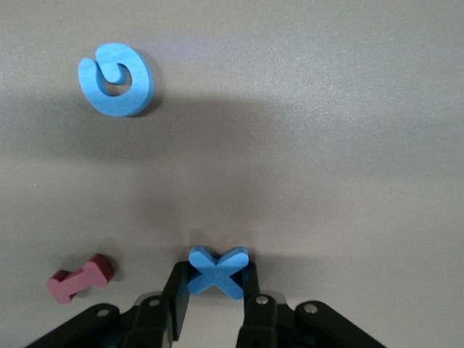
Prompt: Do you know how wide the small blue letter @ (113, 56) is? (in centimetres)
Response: 3.2

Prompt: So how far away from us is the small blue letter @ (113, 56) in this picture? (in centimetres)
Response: 12.4

